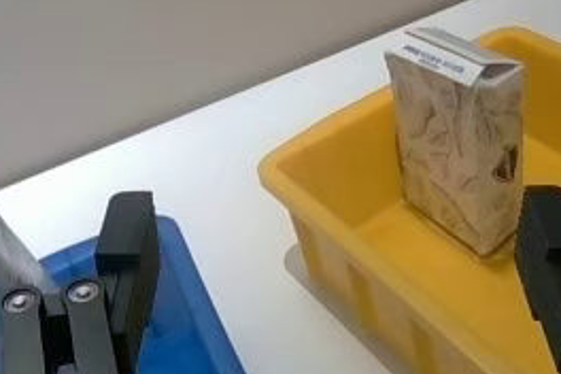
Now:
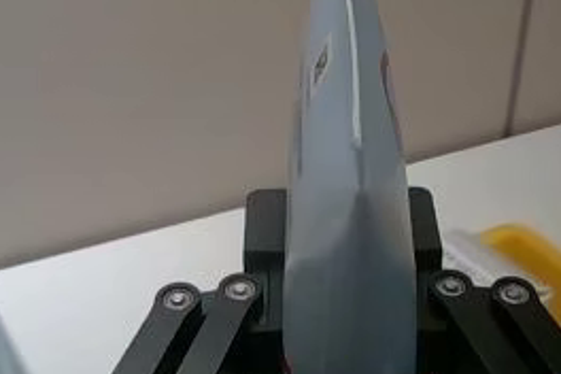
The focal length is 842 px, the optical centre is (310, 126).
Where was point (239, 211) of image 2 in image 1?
[259, 83]
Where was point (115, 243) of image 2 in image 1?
[142, 130]
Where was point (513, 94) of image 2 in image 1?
out of view
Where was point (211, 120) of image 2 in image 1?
out of view
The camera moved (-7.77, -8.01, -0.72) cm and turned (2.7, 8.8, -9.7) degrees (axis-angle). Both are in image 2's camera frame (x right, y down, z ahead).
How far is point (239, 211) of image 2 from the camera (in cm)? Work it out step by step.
Same point in image 1: (259, 83)
Lens distortion: small
Without the rotation = (259, 83) rotated by (-2.7, -8.8, 9.7) degrees = (133, 103)
Disparity in y = 103 − 211 = -108 px
Pixels from centre = 103 − 126 = -23 px
Depth = (focal length × move down − pixels from centre × move ahead) / disparity = (842 × (-8.01) − (-23) × (-0.72)) / (-108) = (-6744.42 − 16.56) / (-108) = -6760.98 / (-108) = 62.6 cm
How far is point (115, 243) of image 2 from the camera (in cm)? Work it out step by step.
Same point in image 1: (142, 130)
Lens distortion: small
Without the rotation = (142, 130) rotated by (-2.7, -8.8, 9.7) degrees = (1, 130)
Disparity in x = 1 − 115 = -114 px
Pixels from centre = 1 − 310 = -309 px
Depth = (focal length × move right − pixels from centre × move ahead) / disparity = (842 × (-7.77) − (-309) × (-0.72)) / (-114) = (-6542.34 − 222.48) / (-114) = -6764.82 / (-114) = 59.3 cm
